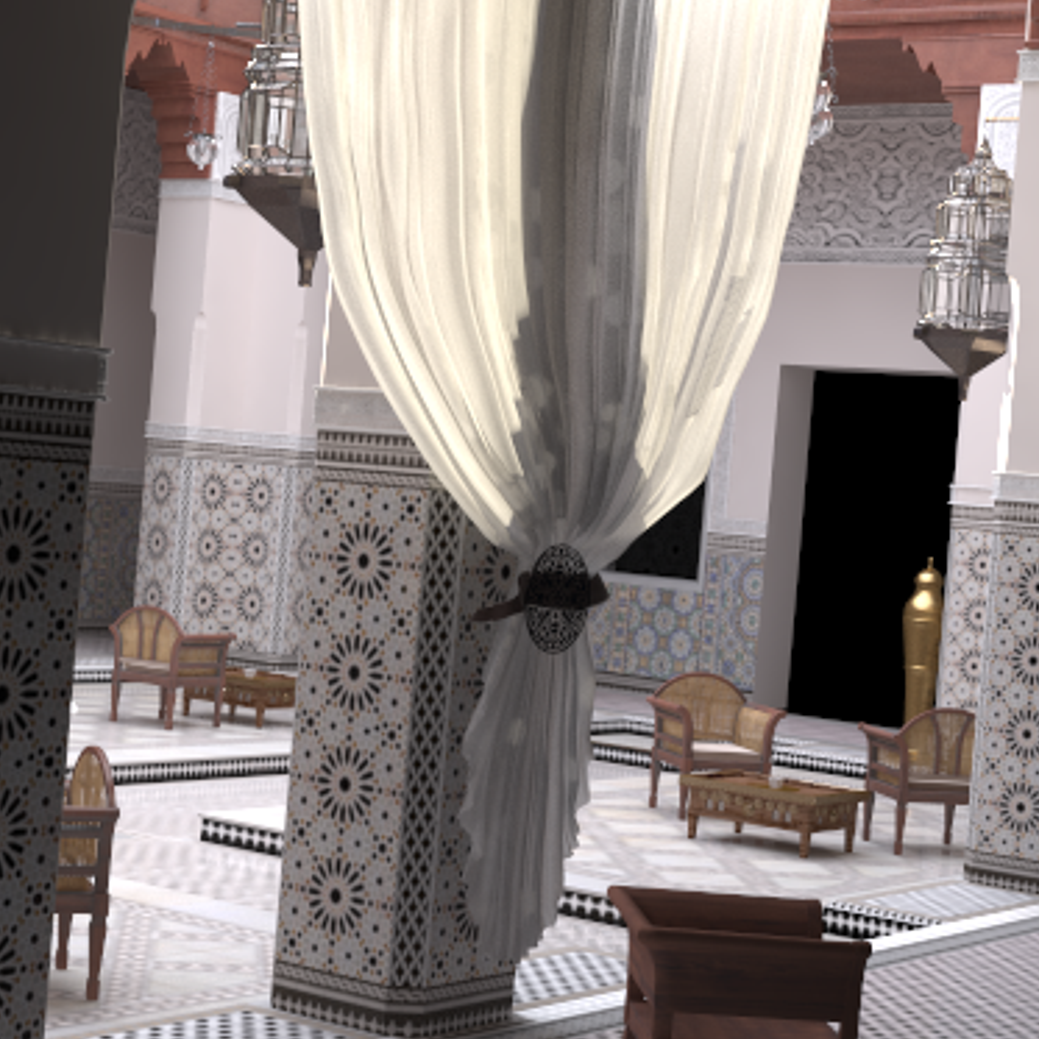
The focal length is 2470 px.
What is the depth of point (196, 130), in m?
6.284
